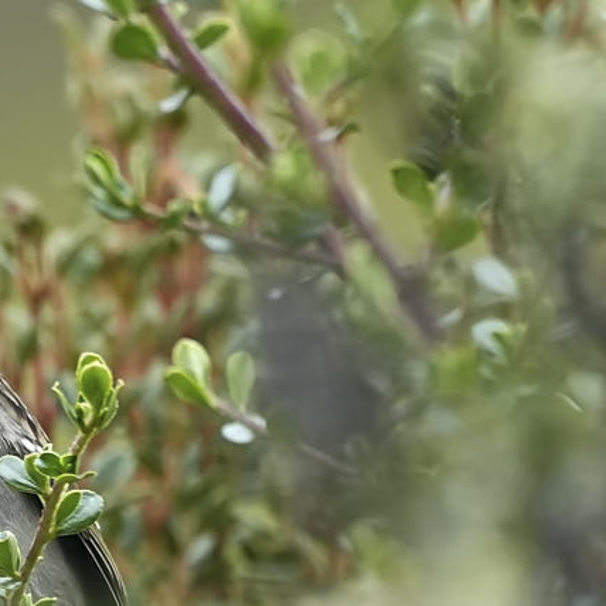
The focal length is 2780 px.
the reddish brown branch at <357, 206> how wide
5 millimeters
